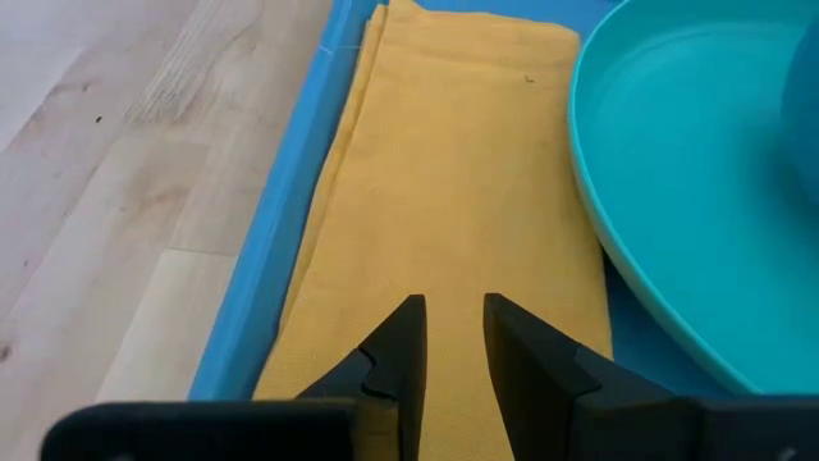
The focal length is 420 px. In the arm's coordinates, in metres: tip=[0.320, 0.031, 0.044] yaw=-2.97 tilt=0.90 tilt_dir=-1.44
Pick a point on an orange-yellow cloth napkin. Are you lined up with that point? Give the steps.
Orange-yellow cloth napkin: pixel (447, 192)
Where the gripper would land if lowered straight down: (437, 347)
Gap right in the image ≈ 0.006 m
Gap up in the image ≈ 0.064 m
Image right, in the arm's axes = (cos(yaw), sin(yaw)) = (cos(-2.97), sin(-2.97)) = (-0.985, -0.171)
Image up, in the arm's axes = (-sin(yaw), cos(yaw)) = (0.171, -0.985)
Move = gap right × image right + gap up × image up = 0.006 × (-0.985, -0.171) + 0.064 × (0.171, -0.985) = (0.005, -0.064) m
Goal = tip + move = (0.320, 0.031) + (0.005, -0.064) = (0.325, -0.033) m
Length of the move = √(0.005² + (-0.064)²) = 0.064 m
Lined up (within 0.02 m)? 0.064 ≥ 0.02, so no
